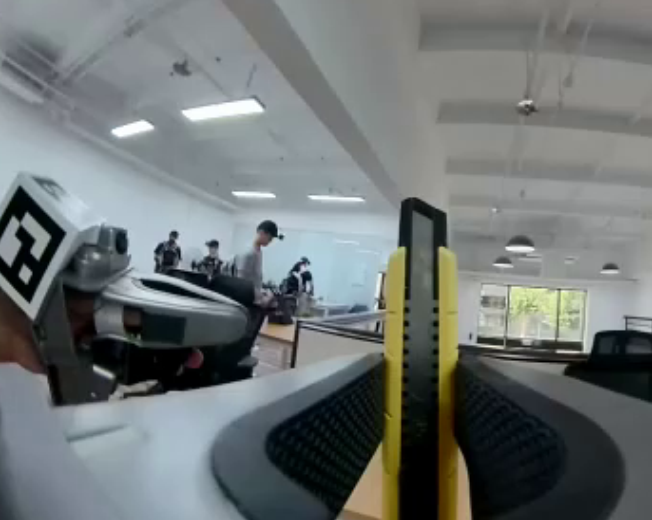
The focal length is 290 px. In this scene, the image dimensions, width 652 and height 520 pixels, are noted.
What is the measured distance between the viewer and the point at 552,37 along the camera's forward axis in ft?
5.151

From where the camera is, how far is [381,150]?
206.0 centimetres

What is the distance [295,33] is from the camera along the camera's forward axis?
1.023 meters

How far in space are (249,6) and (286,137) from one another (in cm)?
462.1

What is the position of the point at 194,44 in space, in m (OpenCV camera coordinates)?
(-1.830, -2.550, 3.102)

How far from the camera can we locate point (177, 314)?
20.0 cm

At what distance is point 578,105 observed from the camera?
2.338 metres

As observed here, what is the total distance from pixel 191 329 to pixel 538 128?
457.2 centimetres

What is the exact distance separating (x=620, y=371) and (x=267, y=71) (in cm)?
448.0

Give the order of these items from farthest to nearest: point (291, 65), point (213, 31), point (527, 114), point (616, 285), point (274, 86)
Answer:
point (616, 285)
point (274, 86)
point (213, 31)
point (527, 114)
point (291, 65)

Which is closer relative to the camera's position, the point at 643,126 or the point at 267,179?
the point at 643,126

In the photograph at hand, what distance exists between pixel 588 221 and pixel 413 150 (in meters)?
5.356

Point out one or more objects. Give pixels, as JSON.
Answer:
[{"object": "utility knife", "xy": [417, 314]}]

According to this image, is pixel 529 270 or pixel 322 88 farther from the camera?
pixel 529 270

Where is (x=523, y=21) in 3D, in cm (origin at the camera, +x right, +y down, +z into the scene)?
(162.1, -218.0, 163.4)

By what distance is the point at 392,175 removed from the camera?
2373mm

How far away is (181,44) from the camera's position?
3119 millimetres

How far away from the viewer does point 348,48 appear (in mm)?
1394
